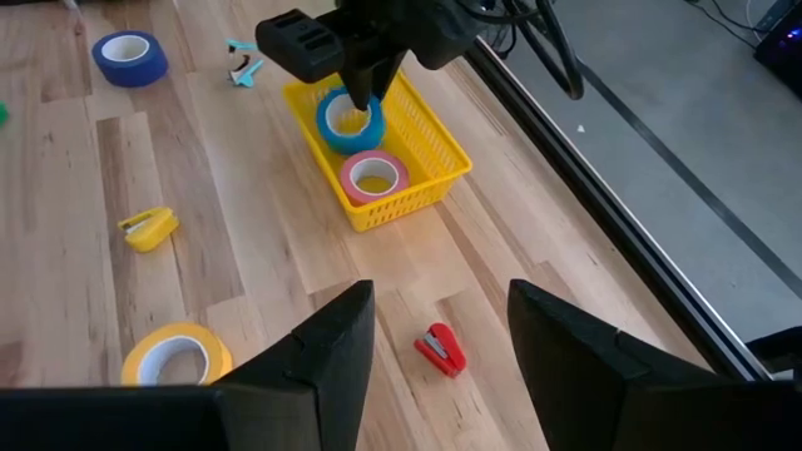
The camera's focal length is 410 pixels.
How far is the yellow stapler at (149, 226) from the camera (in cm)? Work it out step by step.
Real size ≈ 2.8 cm
Opposite edges: (143, 212), (158, 244)
Apparent size = sqrt((158 - 143)^2 + (244 - 212)^2) = 35 px
Distance = focal length * real size / apparent size = 410 * 2.8 / 35 = 32.8 cm
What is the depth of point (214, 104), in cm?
41.7
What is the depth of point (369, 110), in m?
0.368
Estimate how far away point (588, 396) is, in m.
0.069
